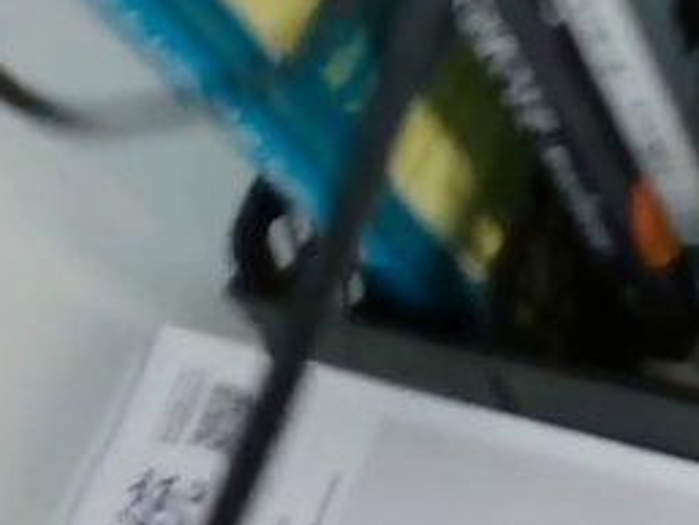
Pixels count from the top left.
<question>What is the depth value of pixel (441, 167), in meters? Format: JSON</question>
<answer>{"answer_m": 0.466}</answer>
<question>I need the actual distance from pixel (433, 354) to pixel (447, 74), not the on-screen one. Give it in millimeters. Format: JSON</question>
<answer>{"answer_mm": 79}</answer>
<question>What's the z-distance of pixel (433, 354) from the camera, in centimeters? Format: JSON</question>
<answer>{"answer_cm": 45.5}</answer>
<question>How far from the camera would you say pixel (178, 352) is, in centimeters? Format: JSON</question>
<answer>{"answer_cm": 53.1}</answer>
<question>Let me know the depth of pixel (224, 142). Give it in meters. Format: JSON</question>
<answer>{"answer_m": 0.629}</answer>
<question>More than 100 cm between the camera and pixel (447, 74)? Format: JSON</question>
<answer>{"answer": false}</answer>
